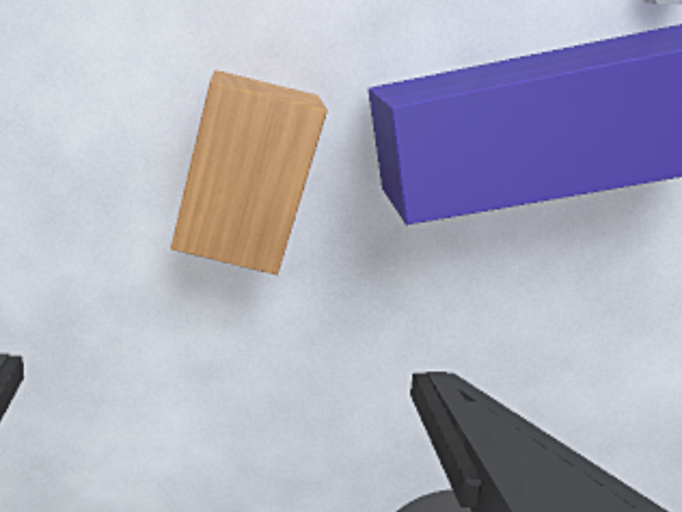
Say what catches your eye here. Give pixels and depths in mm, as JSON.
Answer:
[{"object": "block", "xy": [247, 171], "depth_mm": 149}]

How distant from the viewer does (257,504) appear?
22.2cm

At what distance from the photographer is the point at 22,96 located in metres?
0.154

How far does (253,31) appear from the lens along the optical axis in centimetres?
15.7

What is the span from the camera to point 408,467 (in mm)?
223

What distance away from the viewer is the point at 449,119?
14.6 centimetres

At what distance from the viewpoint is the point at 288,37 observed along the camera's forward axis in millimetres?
159
